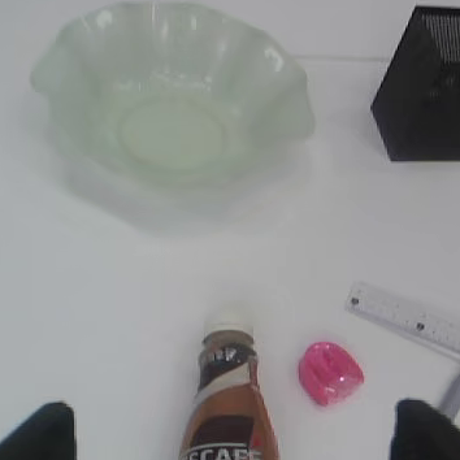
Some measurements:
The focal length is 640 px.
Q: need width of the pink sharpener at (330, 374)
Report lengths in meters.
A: 0.039 m
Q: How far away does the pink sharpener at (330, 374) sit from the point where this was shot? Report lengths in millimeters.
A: 423 mm
